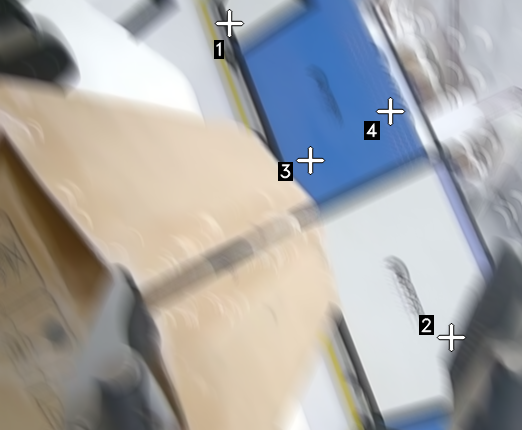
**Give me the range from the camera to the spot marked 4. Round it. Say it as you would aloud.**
two hundred thirty-six centimetres

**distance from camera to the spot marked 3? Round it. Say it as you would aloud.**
two hundred sixty-three centimetres

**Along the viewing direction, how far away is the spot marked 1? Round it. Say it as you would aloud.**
three hundred five centimetres

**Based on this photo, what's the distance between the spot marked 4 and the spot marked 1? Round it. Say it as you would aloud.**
one hundred fifty-five centimetres

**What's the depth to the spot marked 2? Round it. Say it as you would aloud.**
two hundred four centimetres

